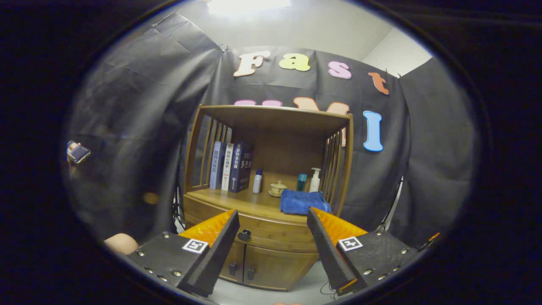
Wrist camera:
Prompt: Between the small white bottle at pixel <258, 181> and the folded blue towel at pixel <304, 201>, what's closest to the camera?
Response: The folded blue towel.

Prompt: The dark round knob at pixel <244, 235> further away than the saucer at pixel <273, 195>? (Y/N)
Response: N.

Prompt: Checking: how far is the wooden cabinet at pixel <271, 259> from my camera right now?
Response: 35.9 cm.

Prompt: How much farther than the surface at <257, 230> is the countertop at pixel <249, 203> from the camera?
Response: 12.4 cm.

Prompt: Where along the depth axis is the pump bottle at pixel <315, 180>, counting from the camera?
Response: 62.5 cm.

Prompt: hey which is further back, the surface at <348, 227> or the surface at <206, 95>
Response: The surface at <206, 95>.

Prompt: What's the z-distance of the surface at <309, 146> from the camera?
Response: 72.8 cm.

